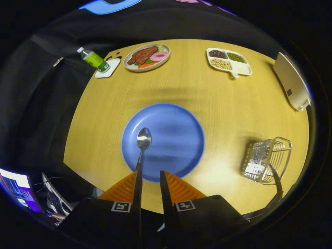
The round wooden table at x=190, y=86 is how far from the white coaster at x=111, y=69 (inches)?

15.7

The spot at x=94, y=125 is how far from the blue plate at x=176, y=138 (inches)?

12.3

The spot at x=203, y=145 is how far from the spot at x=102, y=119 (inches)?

13.7

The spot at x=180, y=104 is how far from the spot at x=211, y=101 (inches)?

3.5

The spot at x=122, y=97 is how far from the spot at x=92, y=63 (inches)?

10.8

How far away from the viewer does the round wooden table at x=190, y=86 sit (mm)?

323

